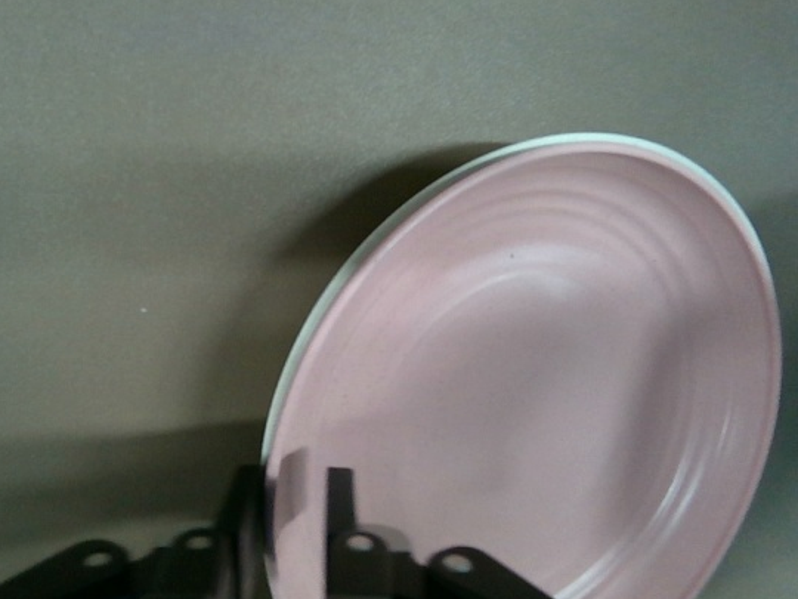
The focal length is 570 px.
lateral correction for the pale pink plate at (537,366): right: 77 millimetres
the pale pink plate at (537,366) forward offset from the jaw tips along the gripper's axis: 25 millimetres
